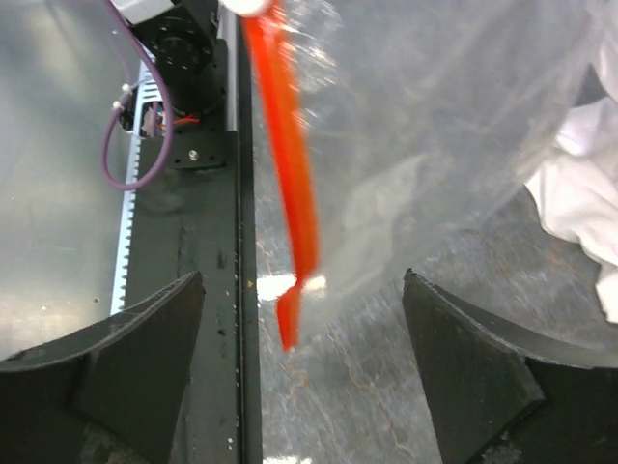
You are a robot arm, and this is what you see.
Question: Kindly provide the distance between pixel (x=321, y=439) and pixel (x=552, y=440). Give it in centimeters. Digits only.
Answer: 30

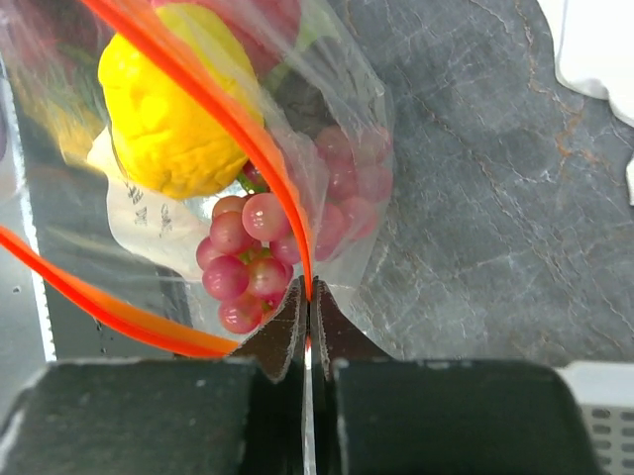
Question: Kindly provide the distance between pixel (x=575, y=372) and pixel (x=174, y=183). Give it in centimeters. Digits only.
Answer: 18

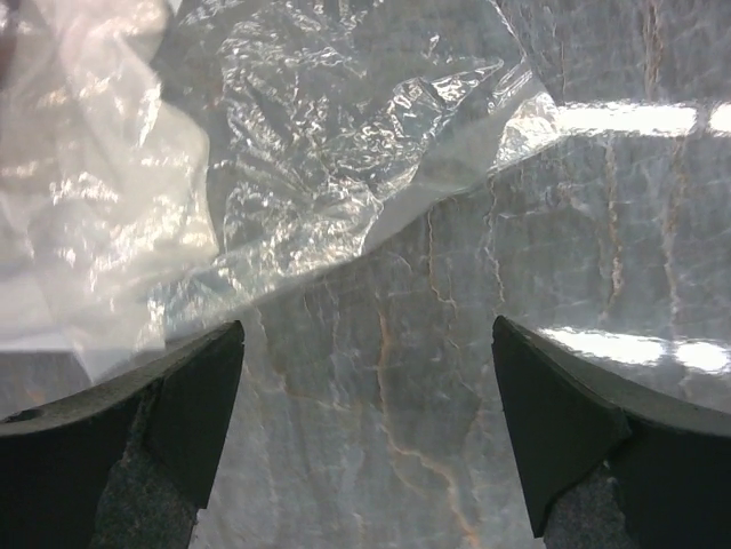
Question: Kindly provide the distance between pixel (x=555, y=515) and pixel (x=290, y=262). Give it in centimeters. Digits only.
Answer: 20

